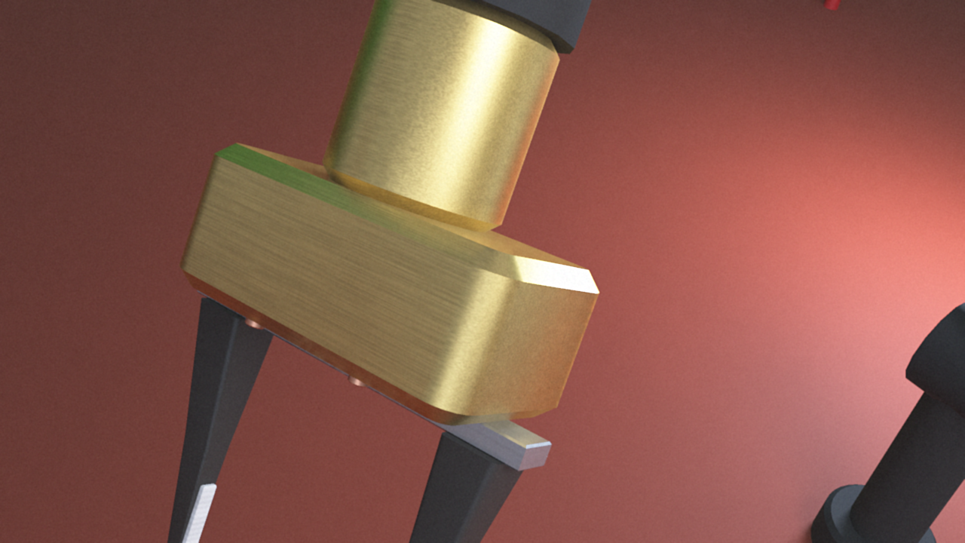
[request] In terms of depth, which comes first from the camera: pixel column 396, row 303 or pixel column 184, row 358? Tell me briefly.
[reply] Pixel column 396, row 303, I think.
[request] Is pixel column 317, row 170 farther from the camera than pixel column 589, row 339, or is it the other way around? Answer in a sentence.
[reply] That would be pixel column 589, row 339.
[request] how far away is pixel column 263, row 431 from the camera in this shot
A rough figure will do. Tell me briefly.
[reply] Roughly 72 centimeters.
